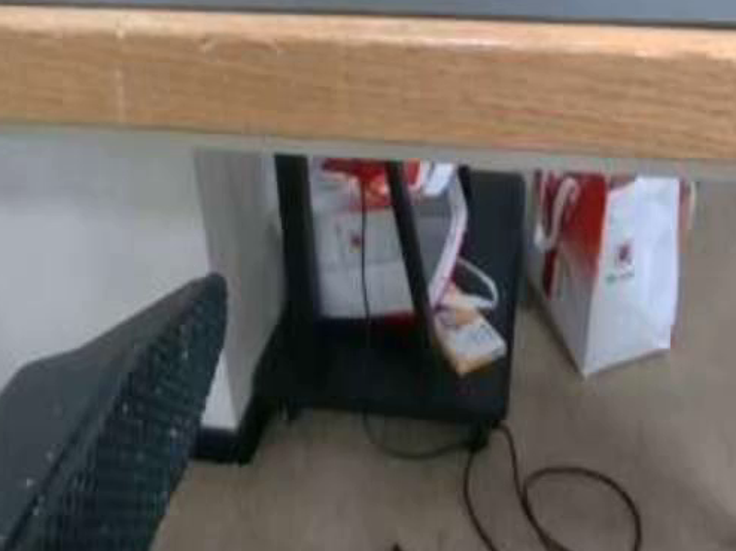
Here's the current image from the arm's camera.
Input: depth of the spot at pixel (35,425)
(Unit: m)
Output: Roughly 0.089 metres
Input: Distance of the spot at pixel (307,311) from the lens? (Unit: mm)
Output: Roughly 1292 millimetres
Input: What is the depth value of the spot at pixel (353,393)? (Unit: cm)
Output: Roughly 119.5 centimetres
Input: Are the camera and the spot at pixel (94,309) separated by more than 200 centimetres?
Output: No
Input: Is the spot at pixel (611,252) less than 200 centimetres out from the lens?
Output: Yes
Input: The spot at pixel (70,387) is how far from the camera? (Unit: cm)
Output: Roughly 9.4 centimetres
